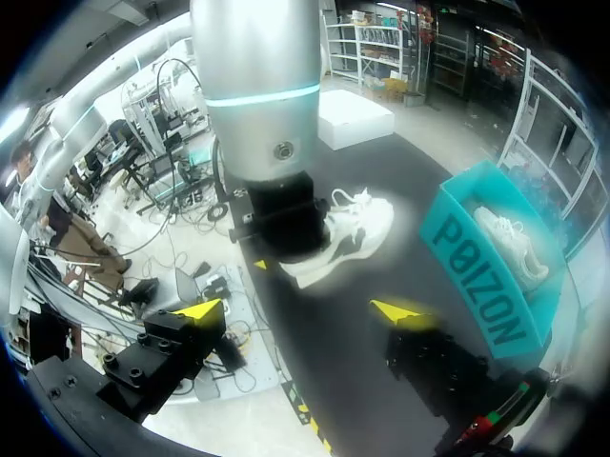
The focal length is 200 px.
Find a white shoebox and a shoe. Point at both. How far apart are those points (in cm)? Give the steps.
White shoebox: pixel (350, 119), depth ≈ 59.8 cm
Shoe: pixel (358, 226), depth ≈ 38.7 cm
Gap in the image plane ≈ 37.7 cm
Depth gap = 59.8 - 38.7 = 21.1 cm
Distance = sqrt(gap in the image plane^2 + depth gap^2) = sqrt(37.7^2 + 21.1^2) = 43.2 cm
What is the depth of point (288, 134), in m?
0.138
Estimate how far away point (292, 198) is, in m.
0.213
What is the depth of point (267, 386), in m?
0.789
